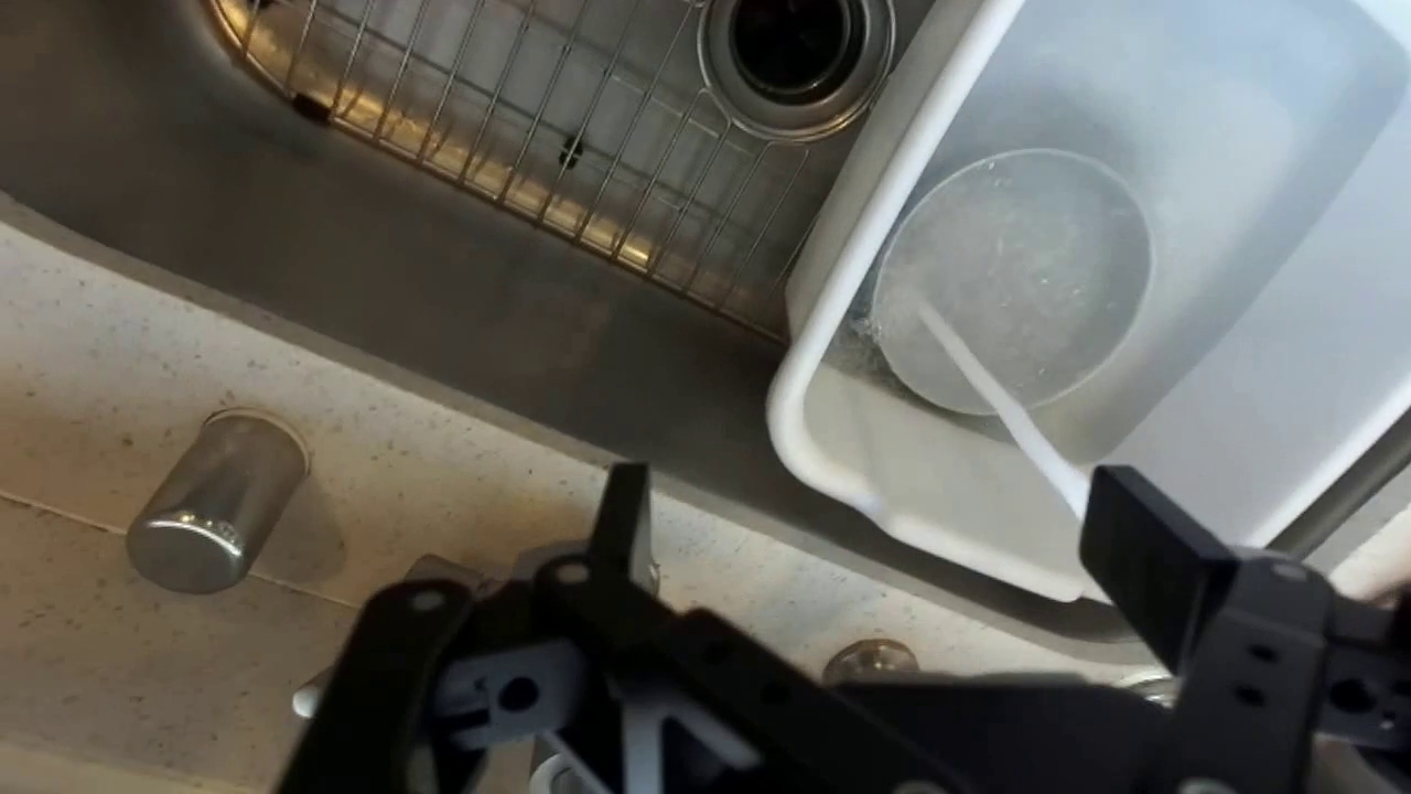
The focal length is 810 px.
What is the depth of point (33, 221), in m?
0.308
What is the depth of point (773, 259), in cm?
57.6
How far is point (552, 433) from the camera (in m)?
0.374
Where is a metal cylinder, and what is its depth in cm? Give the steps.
Pixel: (203, 525)
Edges: (161, 586), (277, 424)
Apparent size = sqrt((277 - 161)**2 + (586 - 424)**2) = 199 px
Real size ~ 7.4 cm
Depth = focal length * real size / apparent size = 810 * 7.4 / 199 = 30.1 cm
